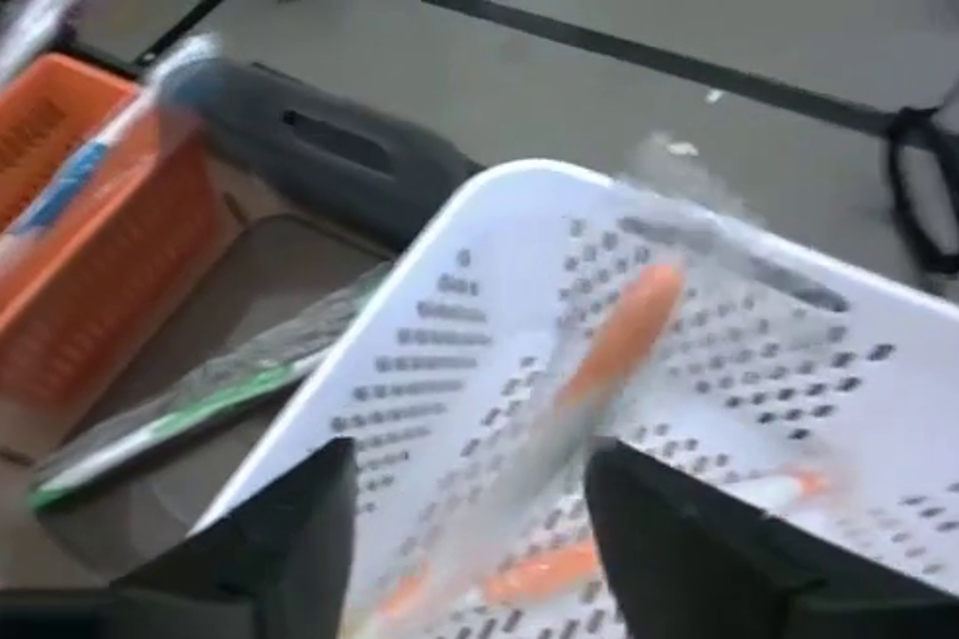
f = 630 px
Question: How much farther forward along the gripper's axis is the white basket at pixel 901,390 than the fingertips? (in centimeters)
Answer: 5.0 centimeters

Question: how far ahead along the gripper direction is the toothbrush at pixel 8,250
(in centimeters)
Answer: 19.0 centimeters

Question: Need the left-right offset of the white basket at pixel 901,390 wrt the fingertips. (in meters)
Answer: Right: 0.115 meters

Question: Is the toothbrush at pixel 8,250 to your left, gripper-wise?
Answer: Yes

